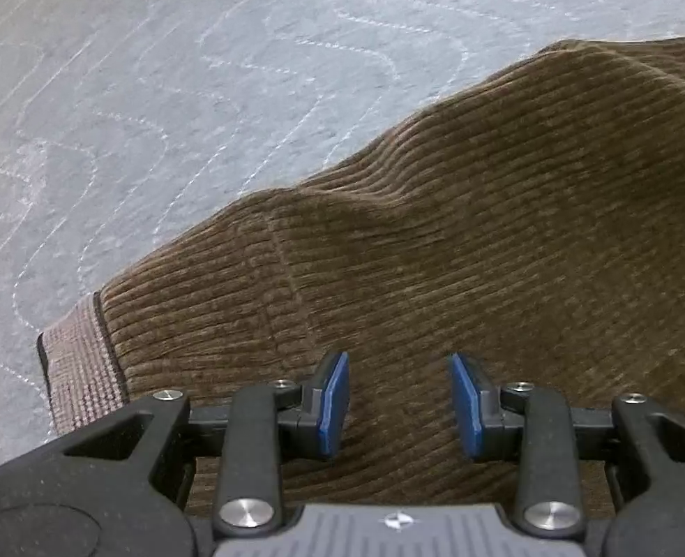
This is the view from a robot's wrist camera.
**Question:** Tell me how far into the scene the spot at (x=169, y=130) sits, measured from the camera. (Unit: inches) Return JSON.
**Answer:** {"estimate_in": 12}

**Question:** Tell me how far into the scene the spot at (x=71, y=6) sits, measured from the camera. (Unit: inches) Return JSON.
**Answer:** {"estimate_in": 15}

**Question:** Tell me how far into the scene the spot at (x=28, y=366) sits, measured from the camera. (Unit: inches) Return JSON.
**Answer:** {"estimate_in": 10}

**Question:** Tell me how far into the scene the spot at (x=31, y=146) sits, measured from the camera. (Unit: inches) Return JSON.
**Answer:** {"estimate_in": 12}

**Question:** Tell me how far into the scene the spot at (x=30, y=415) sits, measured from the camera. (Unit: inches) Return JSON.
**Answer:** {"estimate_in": 10}

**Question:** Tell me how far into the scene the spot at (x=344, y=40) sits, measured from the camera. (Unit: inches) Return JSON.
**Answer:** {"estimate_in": 12}

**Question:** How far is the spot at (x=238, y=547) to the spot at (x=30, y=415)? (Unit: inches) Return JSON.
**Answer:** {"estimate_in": 10}

